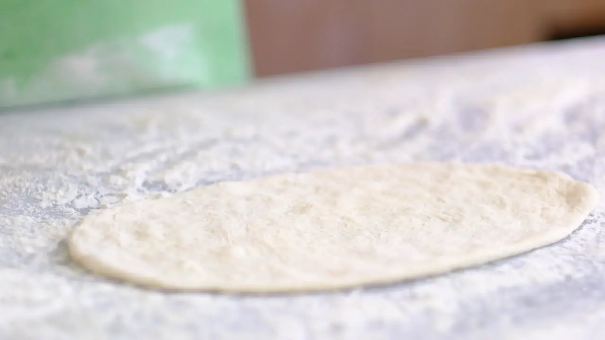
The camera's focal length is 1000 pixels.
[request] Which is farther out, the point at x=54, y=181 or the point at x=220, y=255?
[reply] point at x=54, y=181
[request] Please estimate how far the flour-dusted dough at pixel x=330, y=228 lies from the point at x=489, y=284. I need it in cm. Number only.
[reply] 9
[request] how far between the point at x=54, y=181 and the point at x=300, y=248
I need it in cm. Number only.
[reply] 19
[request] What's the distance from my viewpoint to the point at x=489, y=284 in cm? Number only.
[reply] 44
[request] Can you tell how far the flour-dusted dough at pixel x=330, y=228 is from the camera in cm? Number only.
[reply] 50
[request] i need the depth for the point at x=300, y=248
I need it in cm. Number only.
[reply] 47
